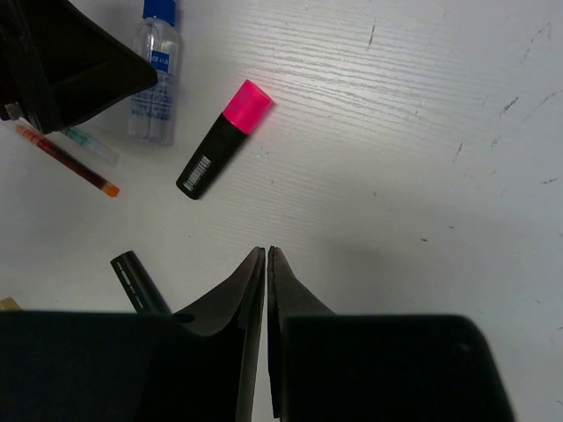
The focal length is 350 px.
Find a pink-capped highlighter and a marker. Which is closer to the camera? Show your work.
Pink-capped highlighter: pixel (249, 105), depth: about 25.9 cm
Marker: pixel (51, 149), depth: about 31.3 cm
Depths: 25.9 < 31.3
Closer to the camera: pink-capped highlighter
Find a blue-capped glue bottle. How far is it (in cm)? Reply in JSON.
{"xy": [151, 116], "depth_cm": 26.6}
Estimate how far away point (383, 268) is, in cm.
27.8
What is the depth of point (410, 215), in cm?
26.5
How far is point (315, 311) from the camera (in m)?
0.083
